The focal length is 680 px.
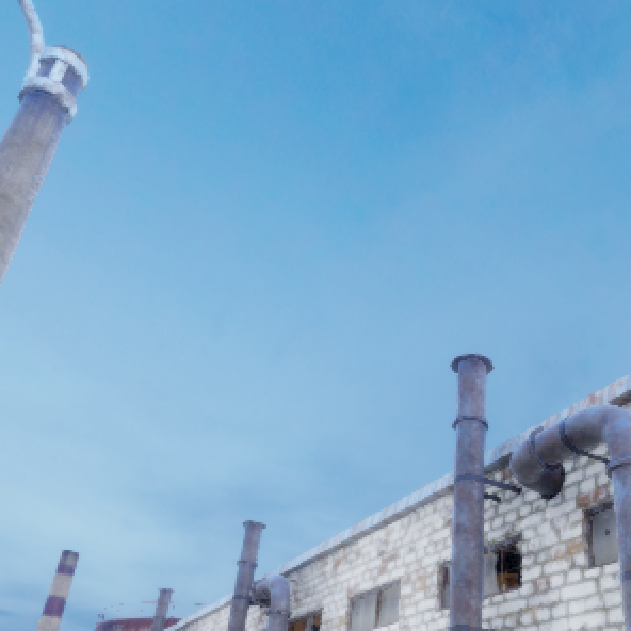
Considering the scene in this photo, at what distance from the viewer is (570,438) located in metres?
9.94

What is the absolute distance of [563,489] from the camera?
446 inches

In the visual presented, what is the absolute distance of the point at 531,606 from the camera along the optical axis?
1094cm

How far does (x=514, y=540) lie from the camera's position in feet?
40.0

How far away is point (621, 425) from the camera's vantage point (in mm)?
9001

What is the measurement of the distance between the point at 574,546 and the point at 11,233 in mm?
9863

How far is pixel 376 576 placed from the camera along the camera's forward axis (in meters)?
16.6

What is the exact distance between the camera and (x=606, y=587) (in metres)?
9.57

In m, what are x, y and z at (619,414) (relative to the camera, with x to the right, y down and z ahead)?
(4.38, 1.44, 9.18)

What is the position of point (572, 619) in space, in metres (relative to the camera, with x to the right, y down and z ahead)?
(4.14, 4.91, 9.96)

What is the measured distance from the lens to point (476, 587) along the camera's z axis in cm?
1109

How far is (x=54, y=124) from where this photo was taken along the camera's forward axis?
4.34 m

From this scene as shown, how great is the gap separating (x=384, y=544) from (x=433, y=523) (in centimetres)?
234

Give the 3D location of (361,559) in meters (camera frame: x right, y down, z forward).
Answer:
(1.28, 6.68, 17.76)

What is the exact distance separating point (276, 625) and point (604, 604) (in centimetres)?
1174

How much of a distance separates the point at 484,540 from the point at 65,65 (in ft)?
37.4
